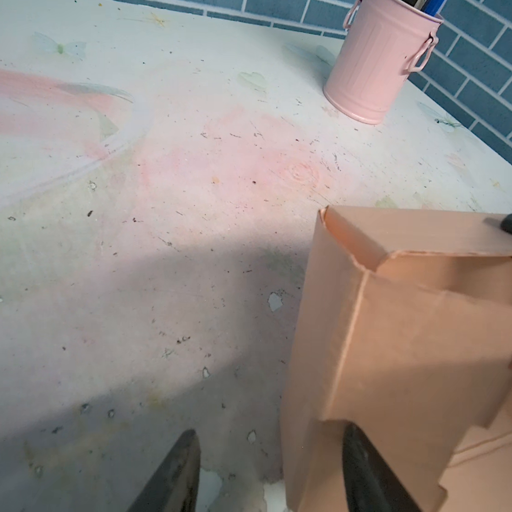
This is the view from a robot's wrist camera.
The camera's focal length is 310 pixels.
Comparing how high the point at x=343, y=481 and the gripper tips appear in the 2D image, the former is lower.
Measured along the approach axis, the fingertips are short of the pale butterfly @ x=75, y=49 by 28.2 centimeters.
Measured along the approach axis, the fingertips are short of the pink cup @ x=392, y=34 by 34.9 centimeters.
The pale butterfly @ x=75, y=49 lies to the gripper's left.
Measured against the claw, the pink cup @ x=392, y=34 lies right.
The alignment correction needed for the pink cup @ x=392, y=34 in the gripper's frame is 14.2 centimeters to the right and 14.6 centimeters up.
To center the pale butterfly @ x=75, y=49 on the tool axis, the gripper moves 17.7 centimeters to the left and 12.5 centimeters up.
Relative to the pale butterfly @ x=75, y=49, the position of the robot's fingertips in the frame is lower.
